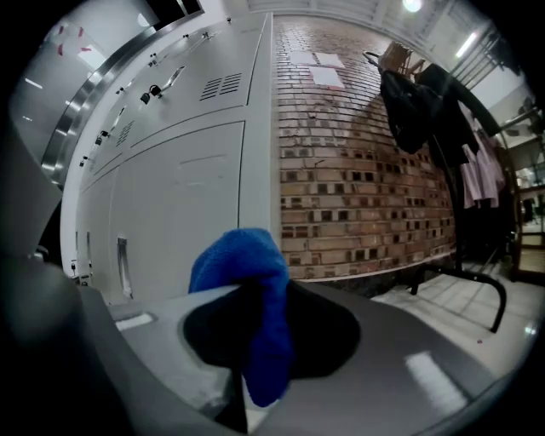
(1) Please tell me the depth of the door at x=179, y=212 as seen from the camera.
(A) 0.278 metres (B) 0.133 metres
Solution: (B) 0.133 metres
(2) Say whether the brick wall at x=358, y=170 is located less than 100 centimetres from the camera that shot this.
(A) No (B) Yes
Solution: (B) Yes
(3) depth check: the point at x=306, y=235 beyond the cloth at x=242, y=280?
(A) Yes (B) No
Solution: (A) Yes
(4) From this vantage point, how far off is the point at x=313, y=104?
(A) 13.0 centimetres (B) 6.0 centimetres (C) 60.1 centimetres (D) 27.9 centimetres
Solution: (C) 60.1 centimetres
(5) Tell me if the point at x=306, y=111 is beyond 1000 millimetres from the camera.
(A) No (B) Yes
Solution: (A) No
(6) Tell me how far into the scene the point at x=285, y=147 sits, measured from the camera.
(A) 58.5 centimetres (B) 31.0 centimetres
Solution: (A) 58.5 centimetres
